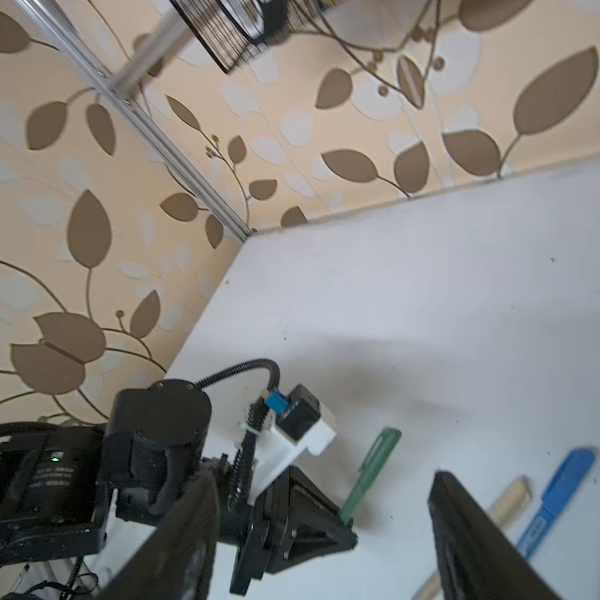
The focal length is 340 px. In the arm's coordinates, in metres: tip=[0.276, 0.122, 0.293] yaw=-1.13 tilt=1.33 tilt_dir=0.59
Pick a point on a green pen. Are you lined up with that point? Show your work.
Green pen: at (372, 472)
Where the gripper would land if it went straight down: below the picture
Offset right in the picture ≈ -0.073 m
Offset up in the picture ≈ 0.090 m
Picture right, in the arm's axes = (cos(yaw), sin(yaw)) = (cos(-1.13), sin(-1.13)) = (0.427, -0.904)
Picture up, in the arm's axes = (-sin(yaw), cos(yaw)) = (0.904, 0.427)
Move = offset right × picture right + offset up × picture up = -0.073 × (0.427, -0.904) + 0.090 × (0.904, 0.427) = (0.050, 0.104) m
Target = tip + move = (0.276, 0.122) + (0.050, 0.104) = (0.326, 0.226) m
Distance to move = √(0.050² + 0.104²) = 0.115 m
Lined up (within 0.02 m)? 0.115 ≥ 0.02, so no
